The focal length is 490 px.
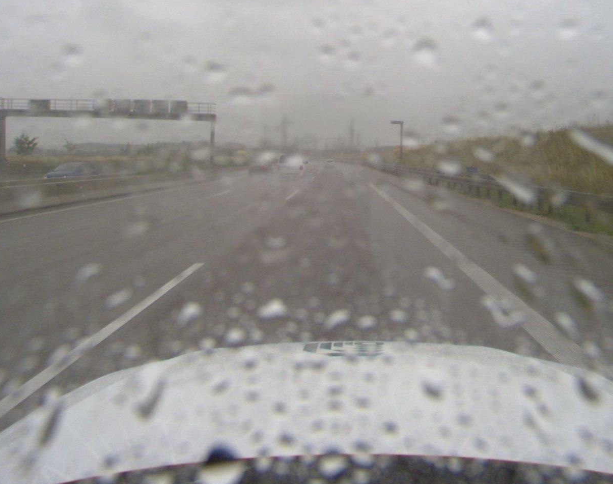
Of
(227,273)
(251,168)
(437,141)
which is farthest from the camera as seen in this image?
(251,168)

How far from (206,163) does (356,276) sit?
121 feet

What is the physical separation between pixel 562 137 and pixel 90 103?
38.8 meters

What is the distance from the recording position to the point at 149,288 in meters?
6.29

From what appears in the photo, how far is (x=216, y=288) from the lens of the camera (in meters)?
6.22

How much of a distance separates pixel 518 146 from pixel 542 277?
2762 centimetres

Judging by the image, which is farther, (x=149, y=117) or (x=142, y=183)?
(x=149, y=117)

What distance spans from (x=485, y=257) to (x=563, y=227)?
4.14m

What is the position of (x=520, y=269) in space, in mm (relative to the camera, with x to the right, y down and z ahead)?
(2874, 351, 6614)

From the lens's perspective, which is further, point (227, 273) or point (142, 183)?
point (142, 183)

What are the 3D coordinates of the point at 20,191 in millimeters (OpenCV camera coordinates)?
(-9292, -1694, 16680)

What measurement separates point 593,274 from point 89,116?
153 ft

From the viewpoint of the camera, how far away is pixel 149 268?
7.21 metres

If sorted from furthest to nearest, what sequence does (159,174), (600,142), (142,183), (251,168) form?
(251,168)
(159,174)
(142,183)
(600,142)

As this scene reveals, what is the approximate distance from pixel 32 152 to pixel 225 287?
6223cm

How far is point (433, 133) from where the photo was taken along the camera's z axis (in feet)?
80.7

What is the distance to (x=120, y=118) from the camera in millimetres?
44751

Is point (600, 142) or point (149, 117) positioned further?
point (149, 117)

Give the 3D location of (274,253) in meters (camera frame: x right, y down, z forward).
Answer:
(-0.51, 0.15, 8.24)

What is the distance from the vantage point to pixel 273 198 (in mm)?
79943

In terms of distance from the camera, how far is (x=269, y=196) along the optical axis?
79.9 m

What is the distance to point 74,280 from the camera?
265 inches

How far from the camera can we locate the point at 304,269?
6884 millimetres
